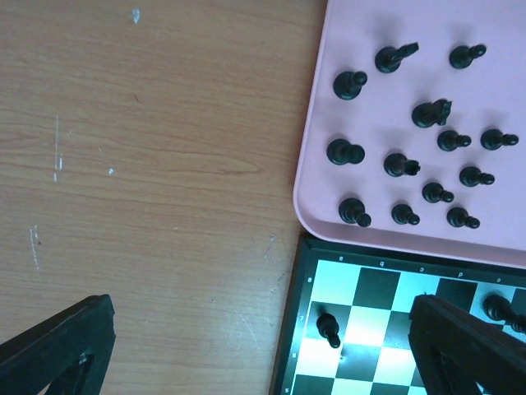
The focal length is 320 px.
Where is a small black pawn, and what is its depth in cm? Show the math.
Pixel: (348, 84)
Endpoints: (350, 72), (350, 99)
Size in the image = 99 - 72 = 27 px
Real size ~ 1.8 cm
Distance from the camera = focal length * real size / size in the image = 320 * 1.8 / 27 = 21.3 cm
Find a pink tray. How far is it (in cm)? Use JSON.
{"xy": [486, 92], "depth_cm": 23.3}
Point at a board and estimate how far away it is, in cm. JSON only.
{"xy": [366, 285], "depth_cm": 24.2}
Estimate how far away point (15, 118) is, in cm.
22.3
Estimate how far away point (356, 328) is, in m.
0.248
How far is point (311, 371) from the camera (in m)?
0.253
